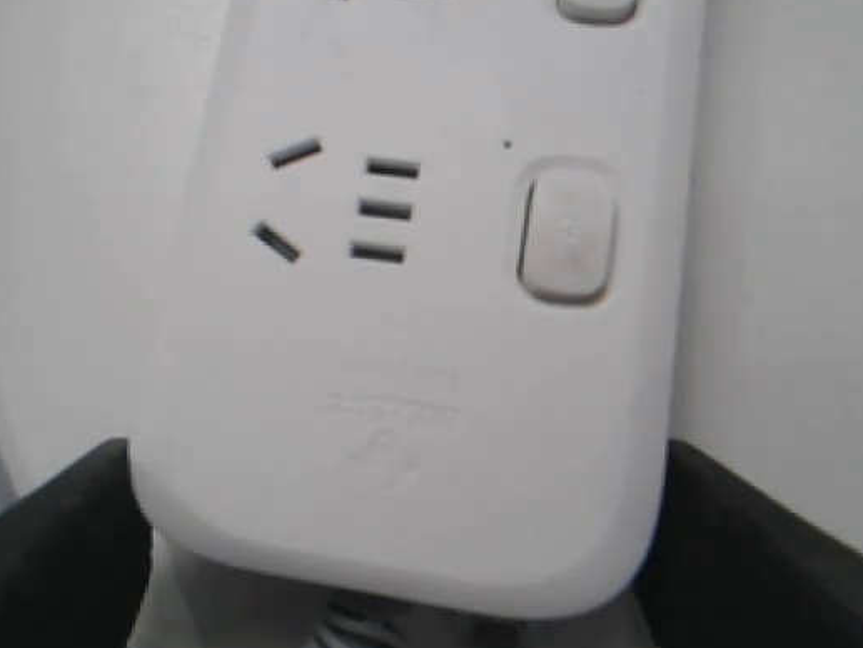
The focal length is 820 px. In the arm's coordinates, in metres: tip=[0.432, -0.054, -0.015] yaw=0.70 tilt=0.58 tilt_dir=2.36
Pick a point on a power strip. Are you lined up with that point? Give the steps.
Power strip: at (409, 368)
Spot straight below the gripper: (402, 534)
Error right in the image: about 0.002 m
Error up in the image: about 0.021 m
Image right, in the arm's axes = (cos(yaw), sin(yaw)) = (cos(0.70), sin(0.70)) = (0.765, 0.644)
Image up, in the arm's axes = (-sin(yaw), cos(yaw)) = (-0.644, 0.765)
Move = error right * image right + error up * image up = 0.002 * (0.765, 0.644) + 0.021 * (-0.644, 0.765) = (-0.012, 0.017) m
Goal = tip + move = (0.432, -0.054) + (-0.012, 0.017) = (0.420, -0.037) m
Distance to move = sqrt((-0.012)^2 + 0.017^2) = 0.021 m
Lined up (within 0.02 m)? 0.021 >= 0.02, so no
